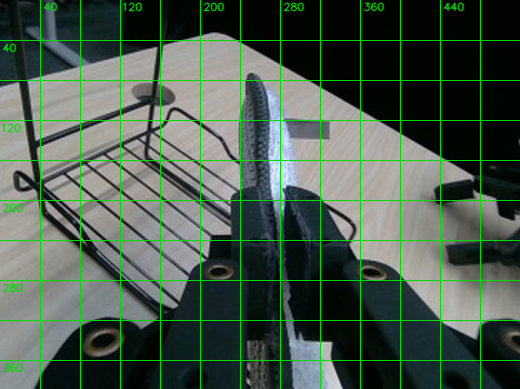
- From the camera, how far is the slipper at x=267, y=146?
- approximately 5.3 in
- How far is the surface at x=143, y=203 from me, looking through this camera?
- approximately 11.3 in
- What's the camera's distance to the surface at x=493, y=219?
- approximately 17.7 in
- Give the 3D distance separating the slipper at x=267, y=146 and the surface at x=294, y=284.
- approximately 2.5 in
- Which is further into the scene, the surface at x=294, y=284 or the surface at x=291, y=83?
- the surface at x=291, y=83
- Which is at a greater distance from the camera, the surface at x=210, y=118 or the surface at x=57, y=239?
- the surface at x=210, y=118
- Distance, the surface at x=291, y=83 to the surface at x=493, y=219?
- approximately 12.9 in
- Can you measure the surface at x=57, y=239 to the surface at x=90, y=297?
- approximately 2.0 in
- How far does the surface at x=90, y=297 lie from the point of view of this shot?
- approximately 8.7 in
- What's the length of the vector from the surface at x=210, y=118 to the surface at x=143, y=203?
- approximately 6.2 in
